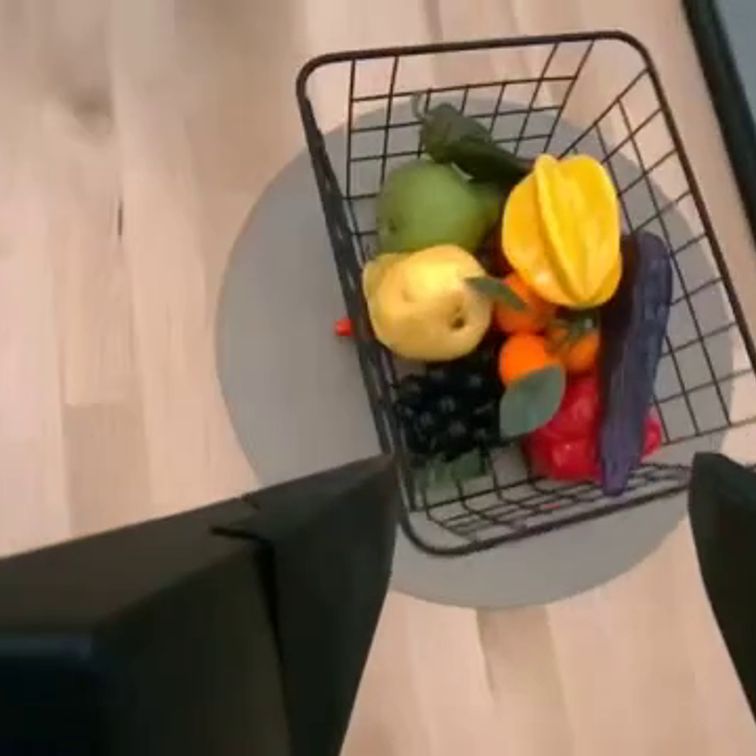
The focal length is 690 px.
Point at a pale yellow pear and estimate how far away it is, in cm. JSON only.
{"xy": [425, 301], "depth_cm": 38.6}
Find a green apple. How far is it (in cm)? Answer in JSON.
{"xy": [429, 204], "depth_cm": 42.6}
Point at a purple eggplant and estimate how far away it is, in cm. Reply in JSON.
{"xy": [635, 360], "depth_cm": 40.7}
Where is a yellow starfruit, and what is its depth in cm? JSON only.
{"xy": [559, 227], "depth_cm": 38.8}
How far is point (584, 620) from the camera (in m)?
0.461
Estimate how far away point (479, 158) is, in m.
0.436
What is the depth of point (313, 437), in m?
0.452
